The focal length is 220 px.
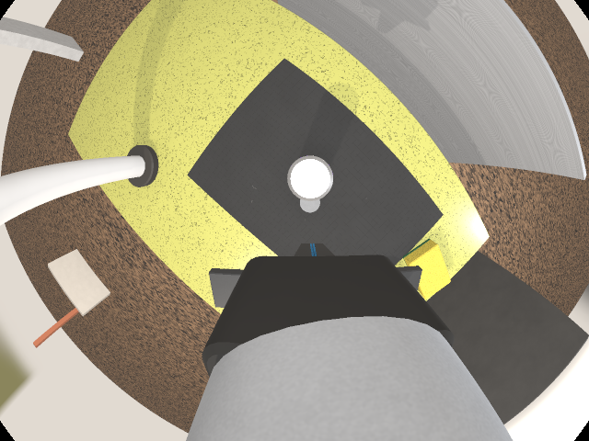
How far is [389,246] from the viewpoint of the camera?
1.317 feet

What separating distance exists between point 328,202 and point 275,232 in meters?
0.111

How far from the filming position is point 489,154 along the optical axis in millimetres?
496

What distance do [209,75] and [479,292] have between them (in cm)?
82.5

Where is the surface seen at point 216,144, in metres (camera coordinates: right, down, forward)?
(-0.142, -0.139, 0.373)

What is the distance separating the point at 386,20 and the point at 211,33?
466 mm

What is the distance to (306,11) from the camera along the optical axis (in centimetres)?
60.3

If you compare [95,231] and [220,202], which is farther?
[95,231]

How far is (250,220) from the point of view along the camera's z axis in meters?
0.406

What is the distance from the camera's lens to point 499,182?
102.3cm

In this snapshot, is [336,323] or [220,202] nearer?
[336,323]

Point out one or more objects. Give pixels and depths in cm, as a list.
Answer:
- can [310, 178]: 24.7 cm
- cylinder [309, 205]: 37.0 cm
- sponge [430, 266]: 36.8 cm

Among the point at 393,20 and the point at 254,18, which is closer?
the point at 254,18

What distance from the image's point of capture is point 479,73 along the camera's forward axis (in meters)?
0.307

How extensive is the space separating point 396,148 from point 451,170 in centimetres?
13.1

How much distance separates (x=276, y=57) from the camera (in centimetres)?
32.4

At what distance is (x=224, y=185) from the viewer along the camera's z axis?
1.286 feet

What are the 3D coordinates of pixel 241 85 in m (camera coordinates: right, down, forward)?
(-0.096, -0.244, 0.342)
